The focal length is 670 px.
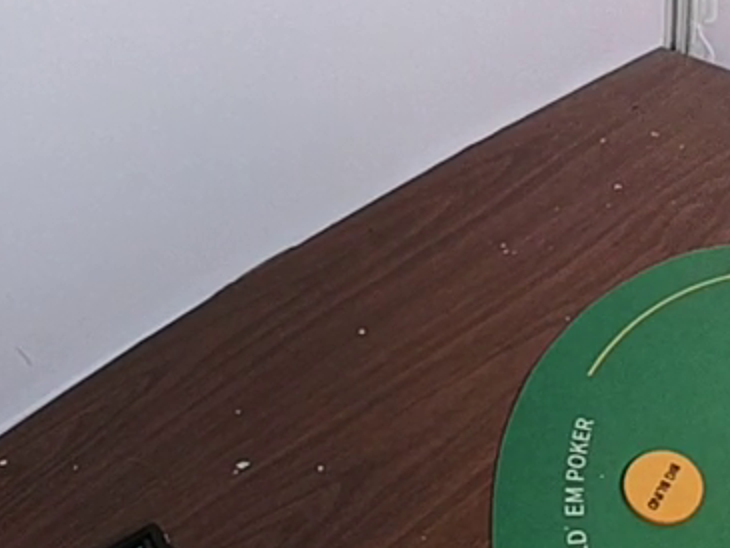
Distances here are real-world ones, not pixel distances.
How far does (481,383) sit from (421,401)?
43 mm

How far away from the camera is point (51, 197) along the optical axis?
47.0 centimetres

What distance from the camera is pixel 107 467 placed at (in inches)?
17.78

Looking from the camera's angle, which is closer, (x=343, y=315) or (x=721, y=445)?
(x=721, y=445)

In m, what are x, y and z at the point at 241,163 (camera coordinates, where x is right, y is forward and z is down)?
(-0.104, 0.555, -0.094)

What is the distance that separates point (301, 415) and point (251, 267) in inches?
7.40

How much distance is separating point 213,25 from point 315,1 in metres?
0.092

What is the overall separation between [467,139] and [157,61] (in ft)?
1.121

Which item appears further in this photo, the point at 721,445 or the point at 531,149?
the point at 531,149

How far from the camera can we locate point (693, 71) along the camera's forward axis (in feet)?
2.470

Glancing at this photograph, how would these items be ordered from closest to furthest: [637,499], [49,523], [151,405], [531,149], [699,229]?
[637,499], [49,523], [151,405], [699,229], [531,149]

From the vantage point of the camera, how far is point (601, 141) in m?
0.654

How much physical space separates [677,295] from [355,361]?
0.248m

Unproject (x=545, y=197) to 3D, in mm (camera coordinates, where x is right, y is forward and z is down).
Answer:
(163, 597, -71)

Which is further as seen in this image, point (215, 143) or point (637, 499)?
point (215, 143)

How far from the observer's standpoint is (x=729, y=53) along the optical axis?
0.796 metres

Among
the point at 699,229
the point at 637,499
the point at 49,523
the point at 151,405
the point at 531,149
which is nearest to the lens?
the point at 637,499

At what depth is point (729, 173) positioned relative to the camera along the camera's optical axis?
57.9cm

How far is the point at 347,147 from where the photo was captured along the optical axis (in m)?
0.611

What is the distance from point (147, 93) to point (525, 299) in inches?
12.87

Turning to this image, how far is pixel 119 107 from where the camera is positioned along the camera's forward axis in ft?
1.553

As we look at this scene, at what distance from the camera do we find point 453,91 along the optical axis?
656mm

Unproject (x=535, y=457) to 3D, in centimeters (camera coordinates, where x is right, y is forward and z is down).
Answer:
(10.5, 39.4, 11.2)
